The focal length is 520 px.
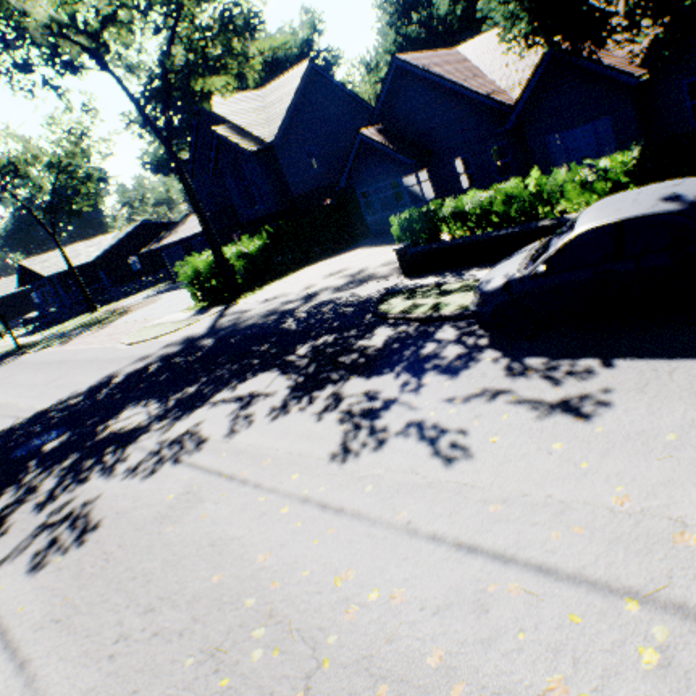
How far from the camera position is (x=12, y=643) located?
20.2 feet

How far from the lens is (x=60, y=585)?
22.4 ft

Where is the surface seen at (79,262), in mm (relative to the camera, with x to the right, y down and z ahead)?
(-26366, -8855, 54182)

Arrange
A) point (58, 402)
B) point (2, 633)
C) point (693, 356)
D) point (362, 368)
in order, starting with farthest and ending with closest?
1. point (58, 402)
2. point (362, 368)
3. point (2, 633)
4. point (693, 356)

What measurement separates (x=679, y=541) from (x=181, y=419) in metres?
9.13

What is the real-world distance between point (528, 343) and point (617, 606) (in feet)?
15.7

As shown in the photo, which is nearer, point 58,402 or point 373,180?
point 58,402

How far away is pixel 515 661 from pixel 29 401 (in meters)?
19.3

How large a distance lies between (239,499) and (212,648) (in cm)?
226

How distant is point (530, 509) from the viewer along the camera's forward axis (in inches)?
182

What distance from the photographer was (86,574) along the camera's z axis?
684 cm

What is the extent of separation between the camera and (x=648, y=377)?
5698 mm

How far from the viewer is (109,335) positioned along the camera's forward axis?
28195 millimetres

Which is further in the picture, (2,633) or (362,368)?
(362,368)

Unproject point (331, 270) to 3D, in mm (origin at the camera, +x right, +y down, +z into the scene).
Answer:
(-611, -3368, 21915)

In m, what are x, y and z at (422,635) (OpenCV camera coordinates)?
(0.57, 2.07, 3.97)

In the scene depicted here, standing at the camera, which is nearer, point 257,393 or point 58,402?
point 257,393

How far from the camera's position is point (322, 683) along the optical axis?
3992mm

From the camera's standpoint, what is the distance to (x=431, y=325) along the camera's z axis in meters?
10.4

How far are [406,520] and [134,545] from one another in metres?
3.70

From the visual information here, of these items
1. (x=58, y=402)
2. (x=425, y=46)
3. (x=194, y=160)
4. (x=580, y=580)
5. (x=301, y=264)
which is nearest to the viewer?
(x=580, y=580)

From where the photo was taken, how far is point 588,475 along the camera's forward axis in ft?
15.4

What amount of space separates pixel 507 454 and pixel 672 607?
7.44 feet
